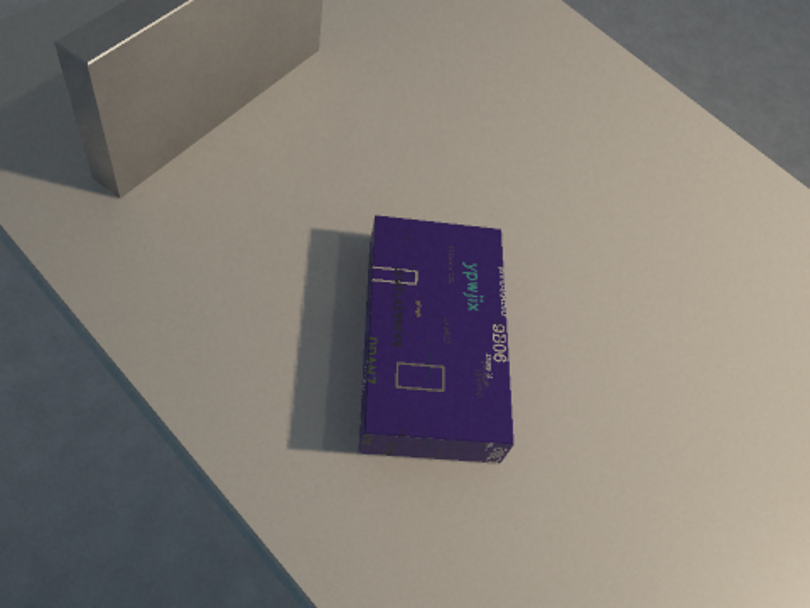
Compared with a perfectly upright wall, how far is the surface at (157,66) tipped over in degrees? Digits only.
0
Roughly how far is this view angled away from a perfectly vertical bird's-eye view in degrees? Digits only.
33
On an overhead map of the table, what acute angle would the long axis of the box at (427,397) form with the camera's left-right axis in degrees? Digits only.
89
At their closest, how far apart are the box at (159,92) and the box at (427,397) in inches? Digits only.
6
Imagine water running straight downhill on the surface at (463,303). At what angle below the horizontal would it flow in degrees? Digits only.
0
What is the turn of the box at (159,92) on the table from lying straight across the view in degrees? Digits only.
54
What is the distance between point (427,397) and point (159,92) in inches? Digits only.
10
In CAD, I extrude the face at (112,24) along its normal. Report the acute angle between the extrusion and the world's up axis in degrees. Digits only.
0
